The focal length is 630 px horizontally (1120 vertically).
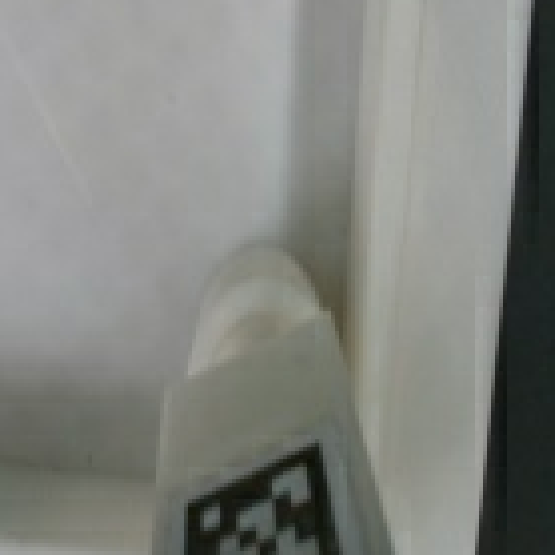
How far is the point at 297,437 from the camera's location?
0.093m

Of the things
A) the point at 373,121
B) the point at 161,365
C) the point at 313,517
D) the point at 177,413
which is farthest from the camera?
the point at 161,365

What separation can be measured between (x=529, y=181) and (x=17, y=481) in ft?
0.415

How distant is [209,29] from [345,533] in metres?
0.085

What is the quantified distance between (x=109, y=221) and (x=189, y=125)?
2.2 centimetres

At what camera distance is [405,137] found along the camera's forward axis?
0.123 metres

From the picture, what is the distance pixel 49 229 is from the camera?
0.145 m

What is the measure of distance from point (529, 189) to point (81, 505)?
4.41 inches

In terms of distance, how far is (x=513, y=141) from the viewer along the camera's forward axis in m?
0.124

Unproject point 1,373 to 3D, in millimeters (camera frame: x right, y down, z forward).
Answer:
(-65, 13, 147)

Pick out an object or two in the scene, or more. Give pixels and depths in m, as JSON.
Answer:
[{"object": "leg", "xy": [277, 493], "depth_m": 0.086}]

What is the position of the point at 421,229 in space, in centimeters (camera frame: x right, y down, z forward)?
(2.8, -0.5, 12.5)

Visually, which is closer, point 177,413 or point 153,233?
point 177,413

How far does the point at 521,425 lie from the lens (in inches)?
6.26

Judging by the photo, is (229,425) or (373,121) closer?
(229,425)

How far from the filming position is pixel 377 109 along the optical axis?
0.123 m

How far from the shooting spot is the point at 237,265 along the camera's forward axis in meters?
0.144

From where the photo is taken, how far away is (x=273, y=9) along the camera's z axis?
0.144 m
